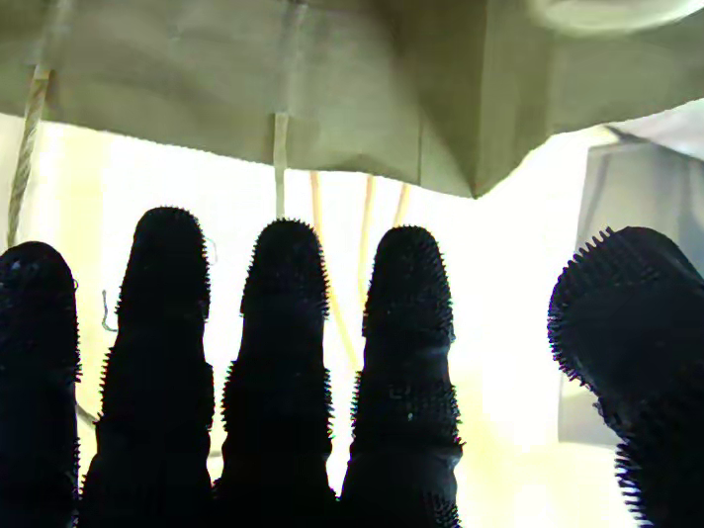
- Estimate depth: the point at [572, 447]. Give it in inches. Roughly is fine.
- 29 in.
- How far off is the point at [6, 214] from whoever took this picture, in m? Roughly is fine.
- Close to 0.34 m.
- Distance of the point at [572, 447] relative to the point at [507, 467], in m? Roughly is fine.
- They're about 0.12 m apart.
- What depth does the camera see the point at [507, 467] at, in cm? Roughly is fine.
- Depth: 67 cm.
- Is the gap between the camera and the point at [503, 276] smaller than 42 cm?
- No
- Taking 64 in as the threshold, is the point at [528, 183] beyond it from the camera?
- No
